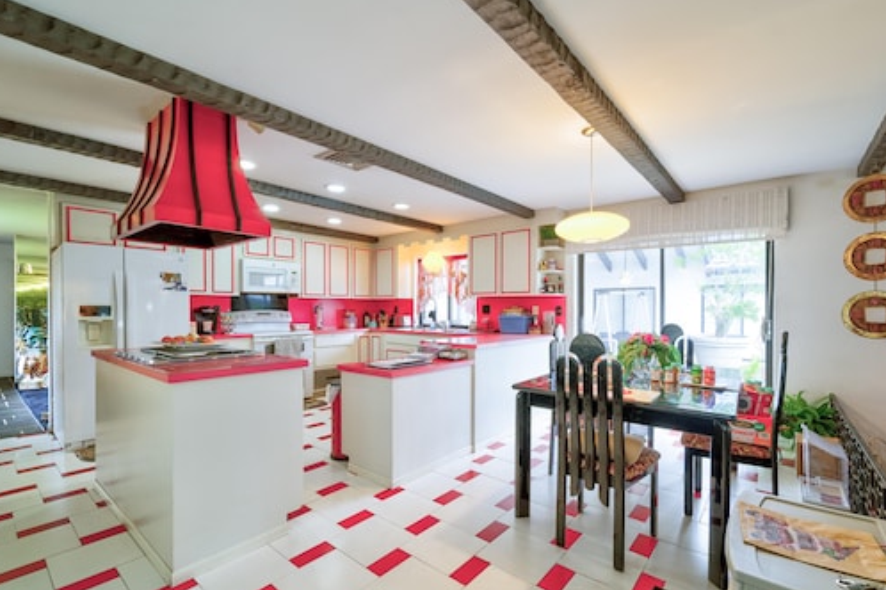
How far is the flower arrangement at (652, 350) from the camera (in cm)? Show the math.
Opposite edges: (616, 357), (677, 349)
Physical size ≈ 37.9 cm
Size in the image = √((677 − 616)² + (357 − 349)²) = 62 px
Focal length ≈ 420 px
Depth = focal length × physical size / size in the image = 420 × 37.9 / 62 = 256.7 cm
